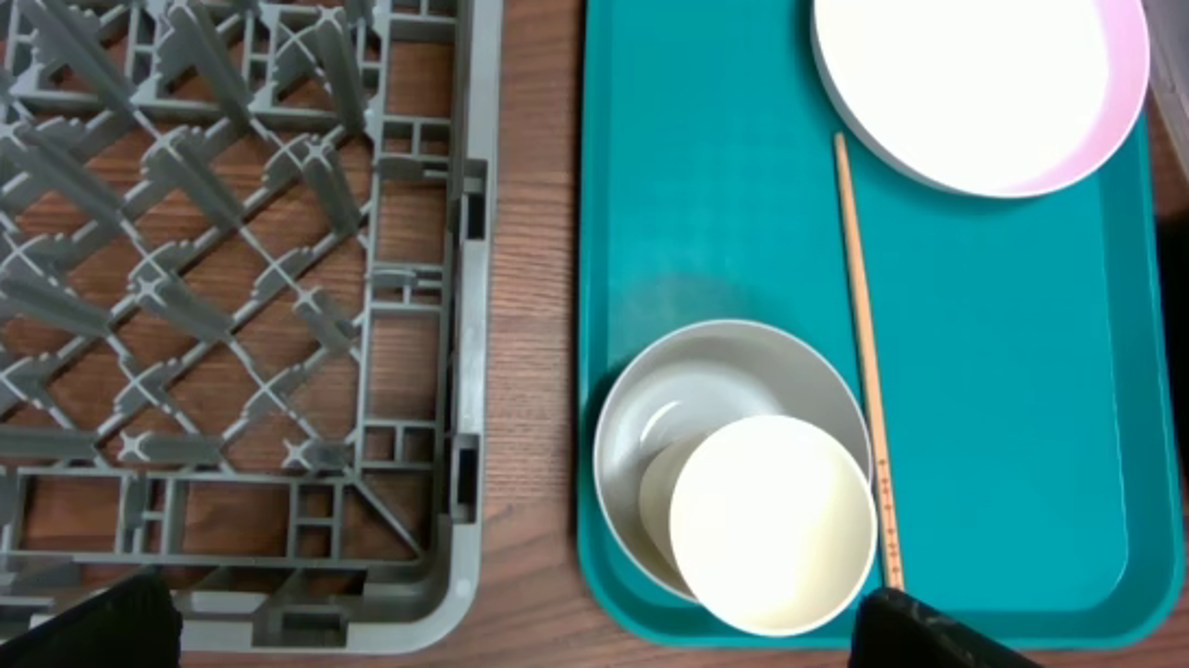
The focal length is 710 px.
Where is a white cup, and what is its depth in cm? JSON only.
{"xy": [756, 503], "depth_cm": 25.0}
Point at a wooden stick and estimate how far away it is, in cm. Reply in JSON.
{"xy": [843, 153], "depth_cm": 36.4}
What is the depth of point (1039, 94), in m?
0.377
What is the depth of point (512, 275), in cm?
34.4
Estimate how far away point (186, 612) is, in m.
0.224
